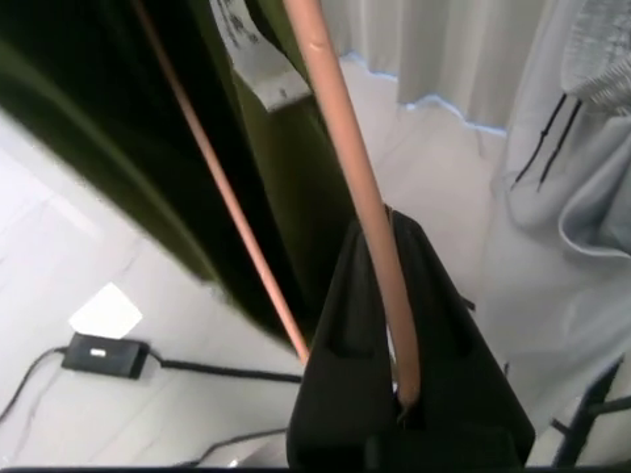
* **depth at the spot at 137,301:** 1.26 metres
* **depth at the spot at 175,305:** 1.25 metres
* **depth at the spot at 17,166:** 1.57 metres
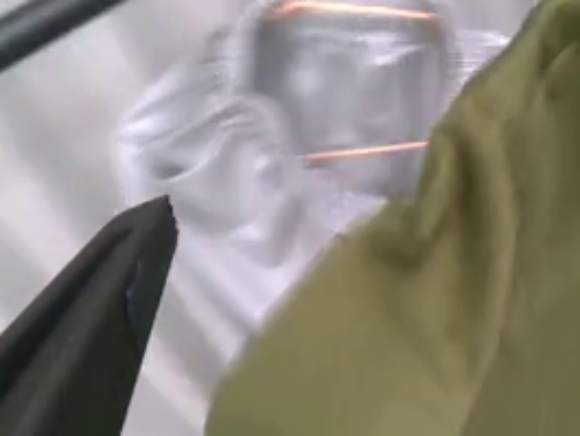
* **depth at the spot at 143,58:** 1.11 metres
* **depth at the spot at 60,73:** 1.06 metres
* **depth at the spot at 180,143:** 0.60 metres
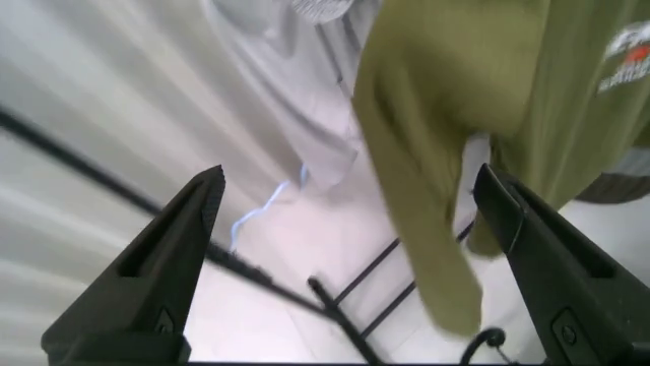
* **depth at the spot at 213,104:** 1.09 metres
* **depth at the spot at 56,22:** 0.76 metres
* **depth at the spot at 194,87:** 1.02 metres
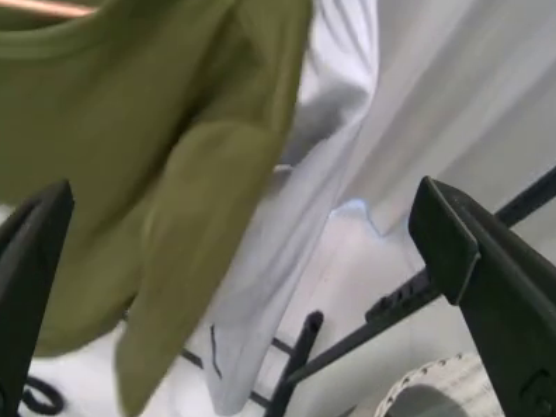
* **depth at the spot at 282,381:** 1.10 metres
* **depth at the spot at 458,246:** 0.12 metres
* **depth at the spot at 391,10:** 0.99 metres
